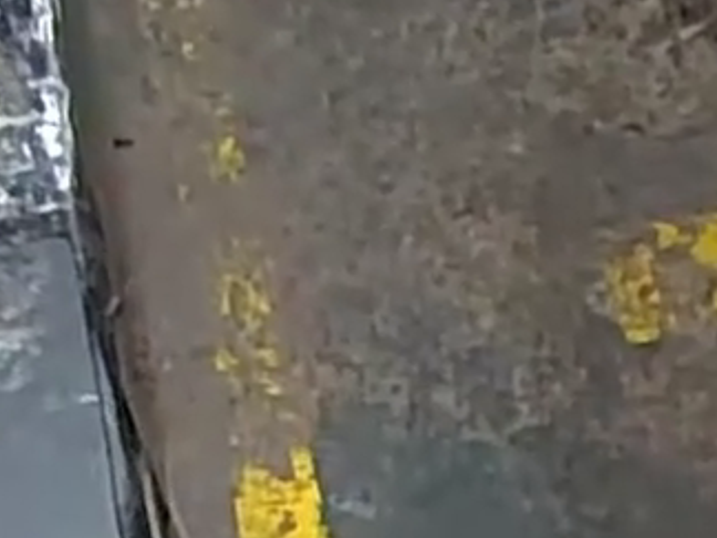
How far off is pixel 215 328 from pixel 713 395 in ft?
1.70

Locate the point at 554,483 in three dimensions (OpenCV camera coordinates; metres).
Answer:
(0.191, 0.209, 1.419)

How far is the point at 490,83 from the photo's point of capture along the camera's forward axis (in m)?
1.71

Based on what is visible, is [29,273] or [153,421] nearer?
[29,273]

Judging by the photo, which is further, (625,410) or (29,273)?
(625,410)

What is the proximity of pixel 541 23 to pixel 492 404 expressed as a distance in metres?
0.53

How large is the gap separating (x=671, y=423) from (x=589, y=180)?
1.033 feet

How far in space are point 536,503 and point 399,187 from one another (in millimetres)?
409

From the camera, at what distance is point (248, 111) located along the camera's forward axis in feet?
5.66

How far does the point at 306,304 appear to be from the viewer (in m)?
1.54

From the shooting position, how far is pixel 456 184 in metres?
1.63

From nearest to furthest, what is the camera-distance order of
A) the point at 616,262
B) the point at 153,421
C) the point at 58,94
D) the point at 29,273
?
the point at 29,273, the point at 58,94, the point at 153,421, the point at 616,262

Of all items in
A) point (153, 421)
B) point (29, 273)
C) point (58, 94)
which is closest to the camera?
point (29, 273)

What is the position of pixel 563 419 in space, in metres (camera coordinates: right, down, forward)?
(0.204, 0.150, 1.452)

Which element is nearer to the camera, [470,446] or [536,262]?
[470,446]

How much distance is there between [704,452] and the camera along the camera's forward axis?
4.698ft

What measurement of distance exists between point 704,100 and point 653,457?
1.561 ft

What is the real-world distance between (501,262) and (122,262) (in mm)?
409

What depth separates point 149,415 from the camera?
141.7 cm

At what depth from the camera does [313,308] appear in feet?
5.02

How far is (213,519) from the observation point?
4.552 feet

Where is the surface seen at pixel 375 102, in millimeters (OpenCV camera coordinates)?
(20, -194, 1698)

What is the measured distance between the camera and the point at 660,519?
4.618 feet
